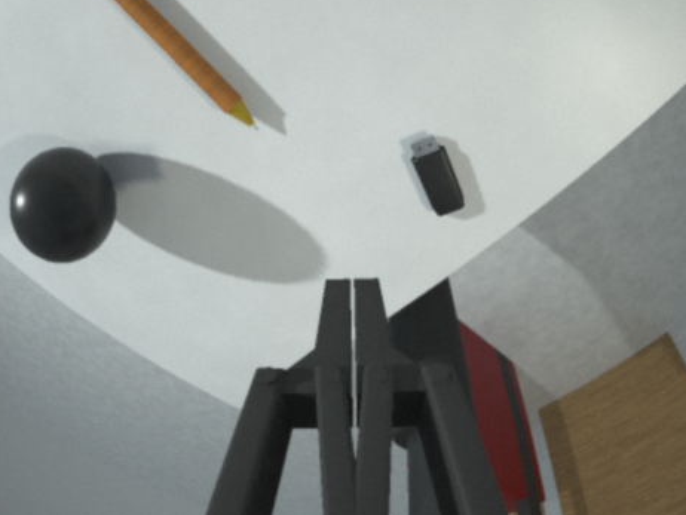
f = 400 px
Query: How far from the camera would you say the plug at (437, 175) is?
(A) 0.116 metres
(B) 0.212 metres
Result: B
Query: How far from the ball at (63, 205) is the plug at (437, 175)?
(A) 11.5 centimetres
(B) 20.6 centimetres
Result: B
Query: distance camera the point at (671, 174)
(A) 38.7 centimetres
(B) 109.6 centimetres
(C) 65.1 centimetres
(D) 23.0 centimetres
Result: B
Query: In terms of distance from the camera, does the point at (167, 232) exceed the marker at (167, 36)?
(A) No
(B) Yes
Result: B
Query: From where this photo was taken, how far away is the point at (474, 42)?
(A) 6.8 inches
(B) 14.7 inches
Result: A
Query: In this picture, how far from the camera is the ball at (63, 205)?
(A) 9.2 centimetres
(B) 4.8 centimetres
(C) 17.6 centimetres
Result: C
